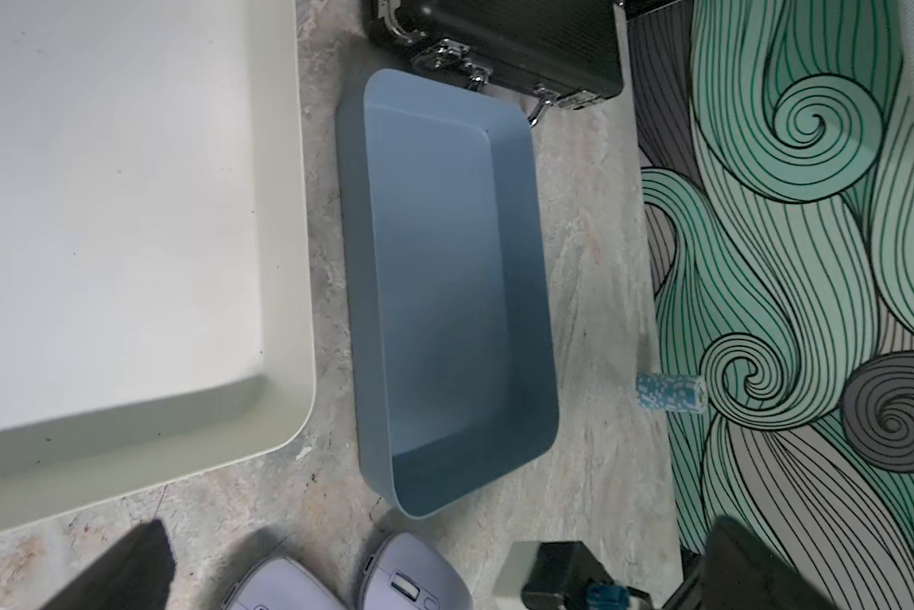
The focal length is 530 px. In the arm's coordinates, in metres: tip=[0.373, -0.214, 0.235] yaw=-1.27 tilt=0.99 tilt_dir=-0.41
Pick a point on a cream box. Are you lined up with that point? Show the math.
Cream box: pixel (47, 161)
Where the gripper would land if it went straight down: (102, 427)
Error right in the picture ≈ -0.036 m
Error up in the picture ≈ 0.112 m
Picture right, in the arm's axes = (cos(yaw), sin(yaw)) = (cos(-1.27), sin(-1.27)) = (0.296, -0.955)
Picture up, in the arm's axes = (-sin(yaw), cos(yaw)) = (0.955, 0.296)
Move = error right × picture right + error up × picture up = -0.036 × (0.296, -0.955) + 0.112 × (0.955, 0.296) = (0.096, 0.068) m
New position = tip + move = (0.373, -0.214) + (0.096, 0.068) = (0.469, -0.146) m
Distance to move = √(0.096² + 0.068²) = 0.118 m
Lined up (within 0.02 m)? 0.118 ≥ 0.02, so no
